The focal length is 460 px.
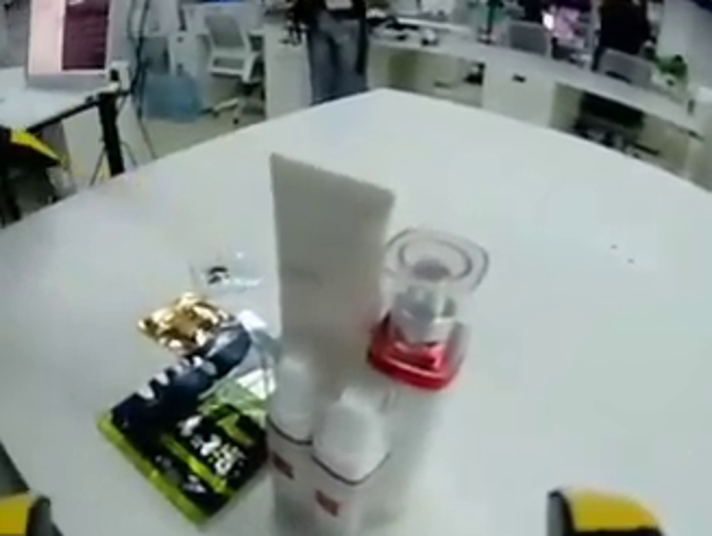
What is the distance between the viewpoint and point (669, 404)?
31.7cm

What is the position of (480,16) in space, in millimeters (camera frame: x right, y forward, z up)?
(1360, 4173, 2630)

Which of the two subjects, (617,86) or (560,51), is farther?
(560,51)

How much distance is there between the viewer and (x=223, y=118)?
10.991 feet

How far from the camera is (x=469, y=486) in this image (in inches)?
10.15

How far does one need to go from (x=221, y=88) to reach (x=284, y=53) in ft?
2.52

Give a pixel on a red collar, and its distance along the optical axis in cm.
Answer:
(416, 340), 17.6 cm

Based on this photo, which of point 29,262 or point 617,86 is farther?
point 617,86

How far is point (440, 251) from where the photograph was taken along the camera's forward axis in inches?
6.64

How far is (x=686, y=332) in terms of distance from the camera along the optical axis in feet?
1.31

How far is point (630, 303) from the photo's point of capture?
436 millimetres

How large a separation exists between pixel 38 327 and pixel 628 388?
527 mm

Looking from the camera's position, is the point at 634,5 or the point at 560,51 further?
the point at 560,51

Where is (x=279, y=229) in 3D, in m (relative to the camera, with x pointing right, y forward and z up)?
(-0.032, 0.194, 0.016)

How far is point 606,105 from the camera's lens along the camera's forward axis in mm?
2768

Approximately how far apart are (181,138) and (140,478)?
3.08 m

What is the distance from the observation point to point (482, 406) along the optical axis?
0.32 metres

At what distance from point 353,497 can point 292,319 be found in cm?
8.6

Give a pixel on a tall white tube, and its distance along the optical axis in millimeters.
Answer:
(323,266), 185 millimeters
